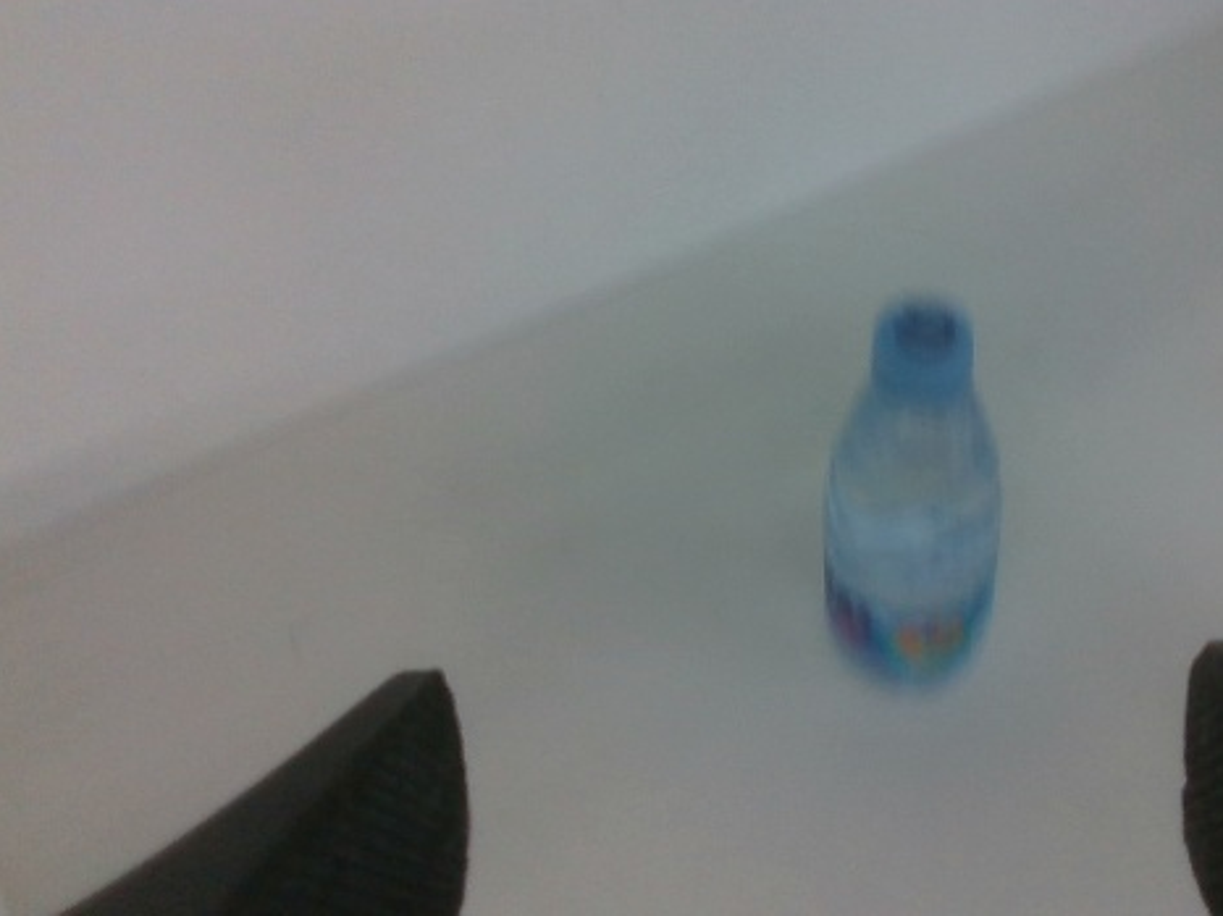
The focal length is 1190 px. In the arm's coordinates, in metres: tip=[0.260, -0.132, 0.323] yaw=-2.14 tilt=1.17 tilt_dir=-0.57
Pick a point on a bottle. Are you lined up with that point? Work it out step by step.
Bottle: pixel (914, 460)
Spot straight below the gripper: below the image
Gap right in the image ≈ 0.033 m
Gap up in the image ≈ 0.205 m
Image right, in the arm's axes = (cos(yaw), sin(yaw)) = (cos(-2.14), sin(-2.14)) = (-0.539, -0.842)
Image up, in the arm's axes = (-sin(yaw), cos(yaw)) = (0.842, -0.539)
Move = gap right × image right + gap up × image up = 0.033 × (-0.539, -0.842) + 0.205 × (0.842, -0.539) = (0.155, -0.138) m
New position = tip + move = (0.260, -0.132) + (0.155, -0.138) = (0.415, -0.270) m
Length of the move = √(0.155² + (-0.138)²) = 0.208 m
Lined up (within 0.02 m)? 0.208 ≥ 0.02, so no
